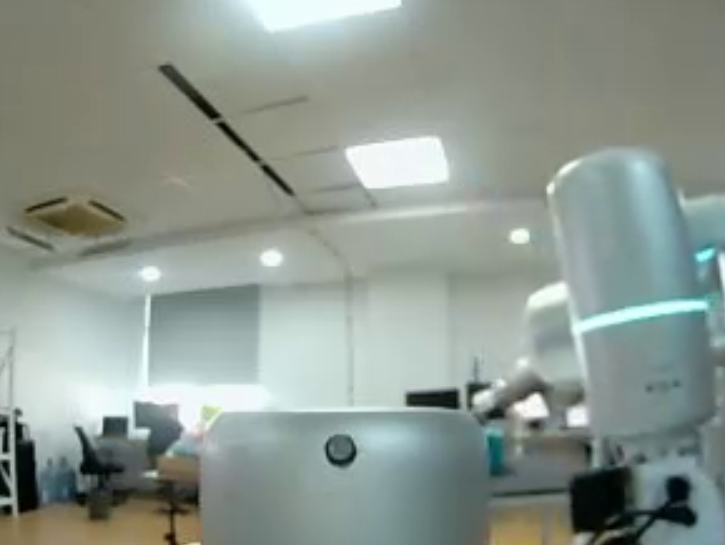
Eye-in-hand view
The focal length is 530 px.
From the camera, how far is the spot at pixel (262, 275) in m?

5.45 meters

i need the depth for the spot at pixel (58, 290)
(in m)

5.03 meters

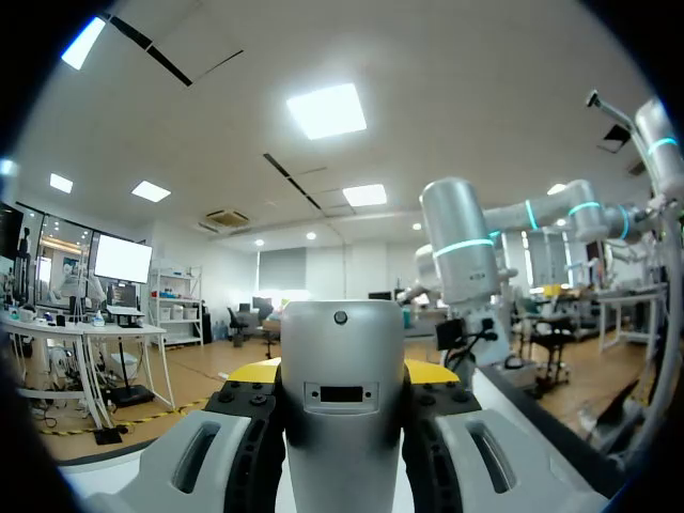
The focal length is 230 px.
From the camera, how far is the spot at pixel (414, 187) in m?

3.23 meters

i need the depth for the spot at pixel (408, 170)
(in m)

2.77 meters

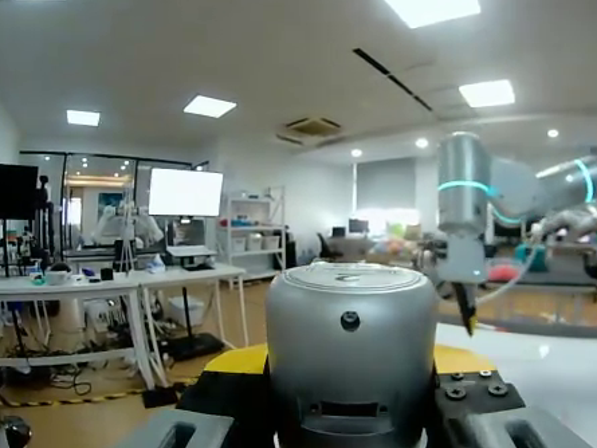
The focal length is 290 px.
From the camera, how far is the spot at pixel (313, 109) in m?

3.71 meters

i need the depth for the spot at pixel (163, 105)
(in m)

3.36 meters

